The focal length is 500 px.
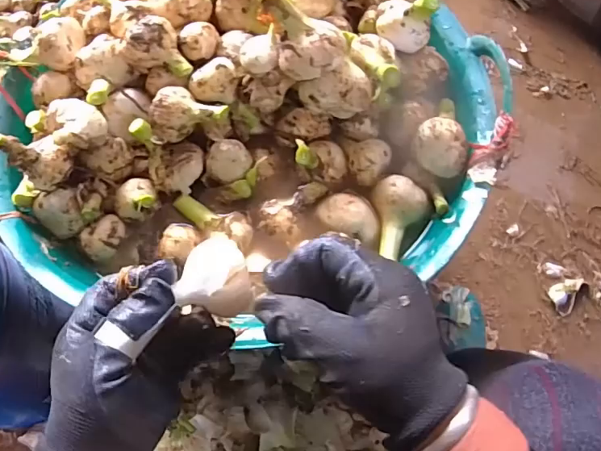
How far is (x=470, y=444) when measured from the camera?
0.219 m

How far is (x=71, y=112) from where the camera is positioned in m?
0.435

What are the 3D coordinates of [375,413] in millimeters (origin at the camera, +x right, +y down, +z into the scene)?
(39, 88, 227)

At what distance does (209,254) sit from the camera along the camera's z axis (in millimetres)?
284

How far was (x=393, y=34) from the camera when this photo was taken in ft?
1.633

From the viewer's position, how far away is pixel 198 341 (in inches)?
11.24

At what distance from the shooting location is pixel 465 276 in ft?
2.680

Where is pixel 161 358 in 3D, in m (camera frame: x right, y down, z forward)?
(-0.082, 0.079, 0.281)

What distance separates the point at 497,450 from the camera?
0.220 m

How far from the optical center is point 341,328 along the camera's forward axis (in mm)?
237

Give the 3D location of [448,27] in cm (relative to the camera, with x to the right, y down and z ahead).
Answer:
(18.4, -23.3, 54.0)

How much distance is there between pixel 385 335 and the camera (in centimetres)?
23.0
